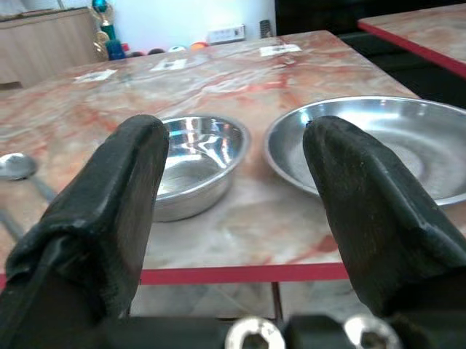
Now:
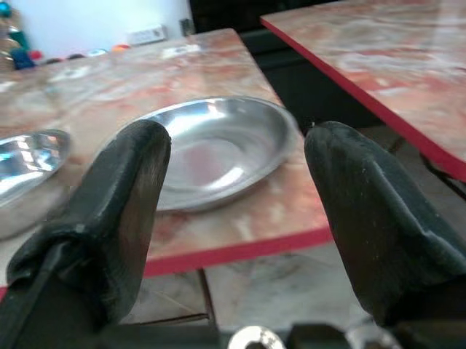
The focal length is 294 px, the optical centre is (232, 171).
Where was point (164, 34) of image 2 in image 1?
[243, 34]
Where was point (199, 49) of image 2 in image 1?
[299, 49]
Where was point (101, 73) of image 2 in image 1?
[201, 66]
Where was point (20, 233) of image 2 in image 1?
[195, 216]
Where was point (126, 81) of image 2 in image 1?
[233, 75]
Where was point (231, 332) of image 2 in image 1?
on the gripper
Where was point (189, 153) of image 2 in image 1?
hidden
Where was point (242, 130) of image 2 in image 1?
[408, 133]
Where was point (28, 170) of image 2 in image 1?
[186, 153]
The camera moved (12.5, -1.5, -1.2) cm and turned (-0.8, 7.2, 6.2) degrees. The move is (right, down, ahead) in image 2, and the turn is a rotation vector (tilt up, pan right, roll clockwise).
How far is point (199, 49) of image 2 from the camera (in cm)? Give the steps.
In image 1: (299, 49)
Lens distortion: small
Corrected for the turn = (299, 49) rotated by (0.8, -7.2, -6.2) degrees = (248, 42)
Disparity in x = 248 − 199 = 49 px
Pixels from centre = 248 − 232 = 16 px
Depth = (focal length × move right − pixels from centre × move ahead) ÷ disparity = (294 × 12.5 − 16 × (-1.2)) ÷ 49 = (3675 − (-19.2)) ÷ 49 = 3694.2 ÷ 49 = 75.4 cm
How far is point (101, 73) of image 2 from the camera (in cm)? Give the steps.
In image 1: (201, 66)
Lens distortion: small
Corrected for the turn = (201, 66) rotated by (0.8, -7.2, -6.2) degrees = (151, 65)
Disparity in x = 151 − 101 = 50 px
Pixels from centre = 151 − 232 = -81 px
Depth = (focal length × move right − pixels from centre × move ahead) ÷ disparity = (294 × 12.5 − (-81) × (-1.2)) ÷ 50 = (3675 − 97.2) ÷ 50 = 3577.8 ÷ 50 = 71.6 cm
